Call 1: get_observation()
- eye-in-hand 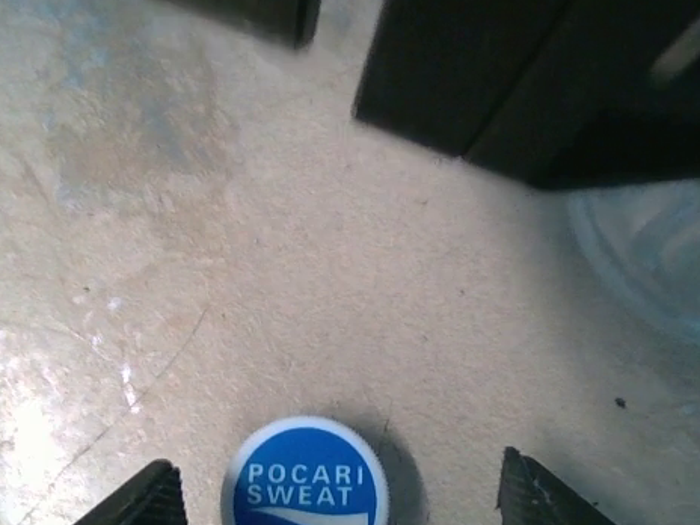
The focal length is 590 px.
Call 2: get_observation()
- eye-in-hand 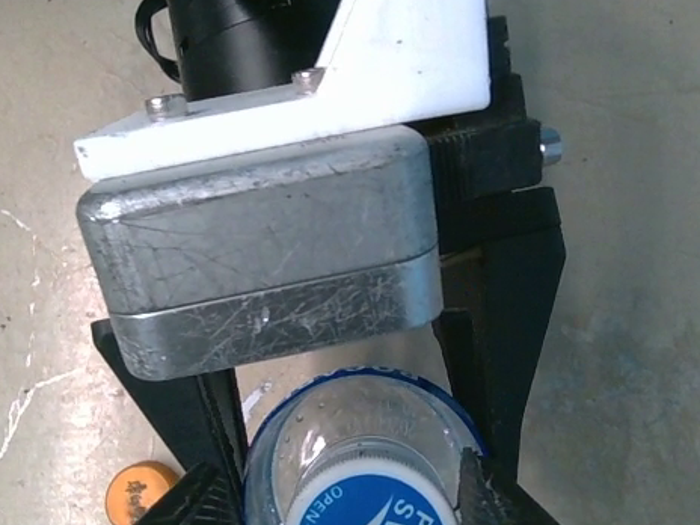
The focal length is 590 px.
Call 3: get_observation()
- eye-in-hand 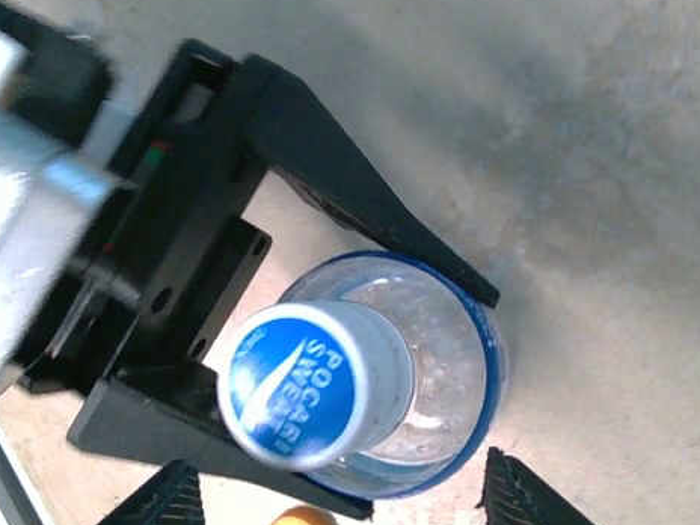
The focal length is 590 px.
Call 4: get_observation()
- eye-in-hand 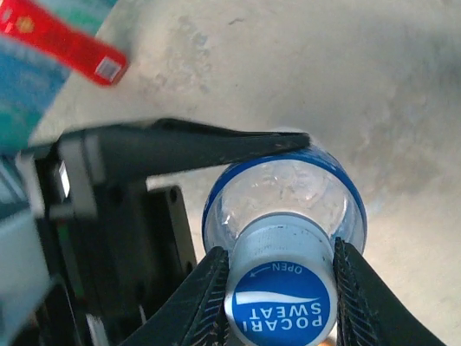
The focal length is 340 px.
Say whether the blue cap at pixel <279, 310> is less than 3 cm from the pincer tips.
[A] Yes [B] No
A
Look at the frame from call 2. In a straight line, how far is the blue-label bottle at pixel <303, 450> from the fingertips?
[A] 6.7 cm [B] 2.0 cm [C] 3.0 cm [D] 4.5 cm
C
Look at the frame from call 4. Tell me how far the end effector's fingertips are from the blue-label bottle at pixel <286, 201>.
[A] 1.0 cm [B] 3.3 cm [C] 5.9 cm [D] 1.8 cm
B
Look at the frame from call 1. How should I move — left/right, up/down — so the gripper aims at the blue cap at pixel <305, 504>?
left: 0.6 cm / down: 0.6 cm
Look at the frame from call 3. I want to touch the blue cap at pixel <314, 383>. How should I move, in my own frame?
left: 0.5 cm / up: 1.3 cm / forward: 1.1 cm
